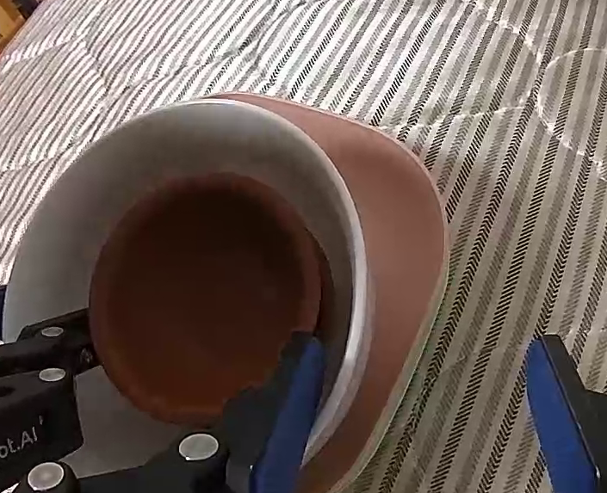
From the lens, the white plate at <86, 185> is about 17.1cm away.
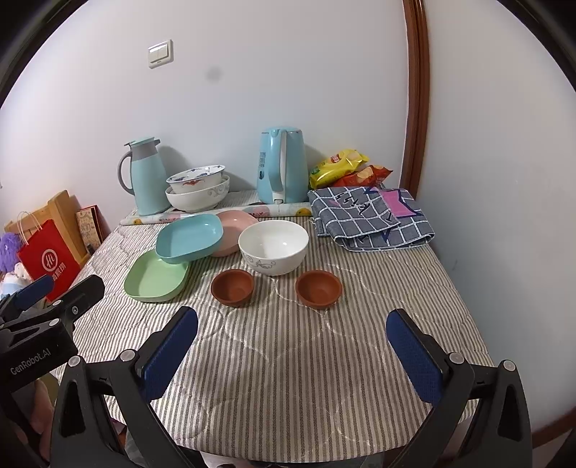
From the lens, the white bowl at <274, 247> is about 43.1cm away.
